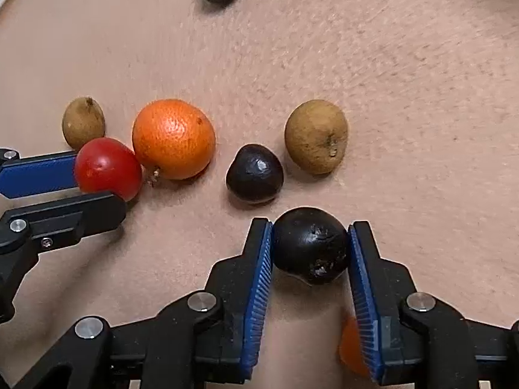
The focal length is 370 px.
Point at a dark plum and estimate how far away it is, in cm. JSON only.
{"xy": [309, 253], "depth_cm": 11.5}
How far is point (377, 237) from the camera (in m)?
0.144
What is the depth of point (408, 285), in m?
0.087
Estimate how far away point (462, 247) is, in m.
0.133
